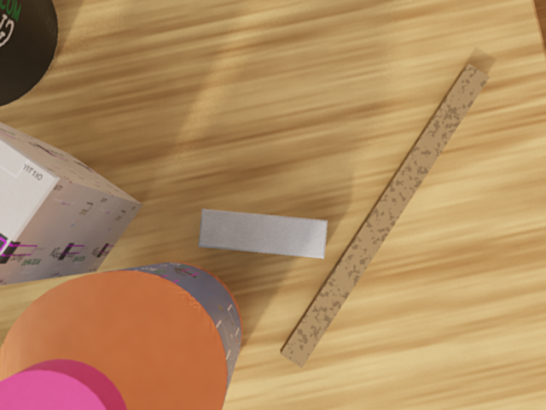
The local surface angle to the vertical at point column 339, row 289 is 90°.
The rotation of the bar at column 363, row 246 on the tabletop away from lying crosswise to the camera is 57°.
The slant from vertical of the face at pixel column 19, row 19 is 0°.
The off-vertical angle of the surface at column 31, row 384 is 90°.
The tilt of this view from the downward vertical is 4°.
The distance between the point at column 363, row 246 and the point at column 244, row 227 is 5.6 cm.
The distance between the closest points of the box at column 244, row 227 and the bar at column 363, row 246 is 0.8 cm.
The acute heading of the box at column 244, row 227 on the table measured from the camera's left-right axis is 5°.
